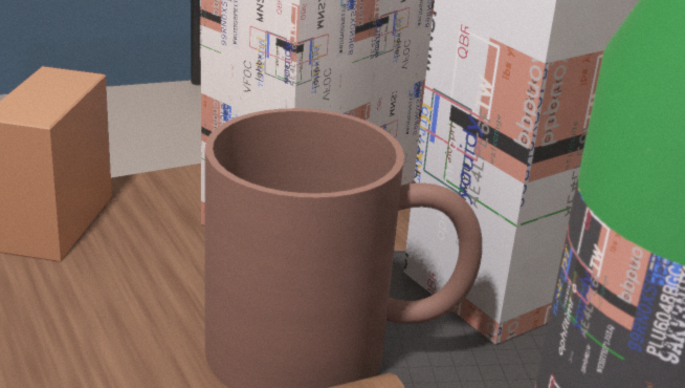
(1) Give the depth of the surface at x=66, y=134 relative to the camera.
Solution: 46.7 centimetres
(2) Do you think the box at x=46, y=162 or the mug at x=311, y=250 is closer to the camera?
Solution: the mug
(3) Distance of the surface at x=463, y=166 from the lens?
Solution: 43.5 centimetres
